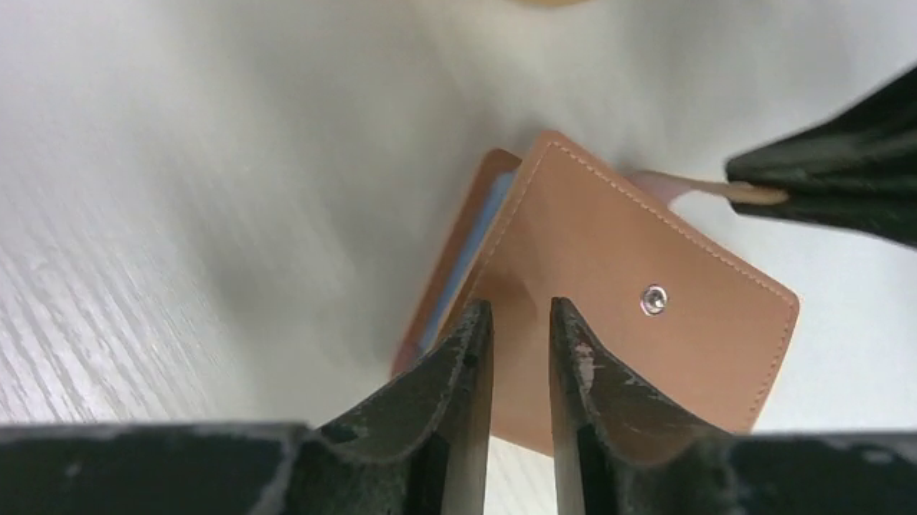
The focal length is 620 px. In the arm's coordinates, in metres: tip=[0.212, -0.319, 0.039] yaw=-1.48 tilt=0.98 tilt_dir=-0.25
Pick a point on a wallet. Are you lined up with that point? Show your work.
Wallet: at (561, 233)
Where the gripper would land, going straight down: (506, 310)
Error right in the image ≈ 0.014 m
Error up in the image ≈ 0.019 m
Image right, in the arm's axes = (cos(yaw), sin(yaw)) = (cos(-1.48), sin(-1.48)) = (0.091, -0.996)
Image up, in the arm's axes = (-sin(yaw), cos(yaw)) = (0.996, 0.091)
Move = error right * image right + error up * image up = 0.014 * (0.091, -0.996) + 0.019 * (0.996, 0.091) = (0.020, -0.012) m
Target = tip + move = (0.212, -0.319) + (0.020, -0.012) = (0.232, -0.331) m
Distance to move = sqrt(0.020^2 + (-0.012)^2) = 0.023 m
Lined up (within 0.02 m)? 0.023 >= 0.02, so no
